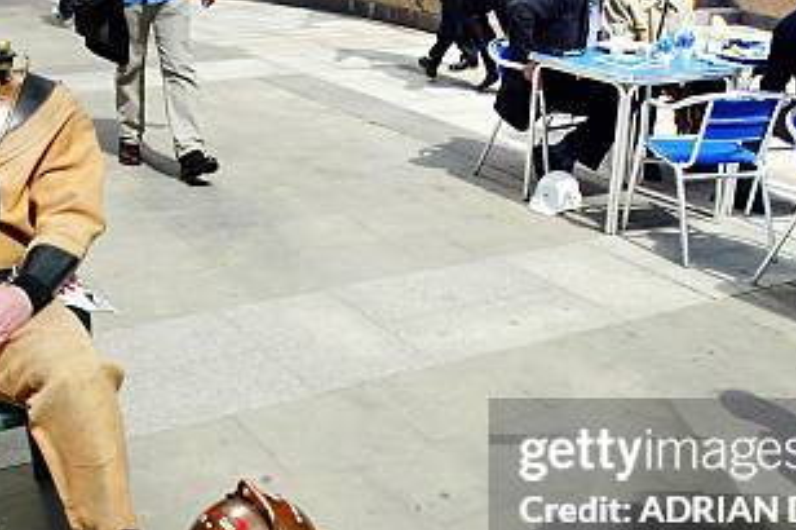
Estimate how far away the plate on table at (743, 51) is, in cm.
719.3
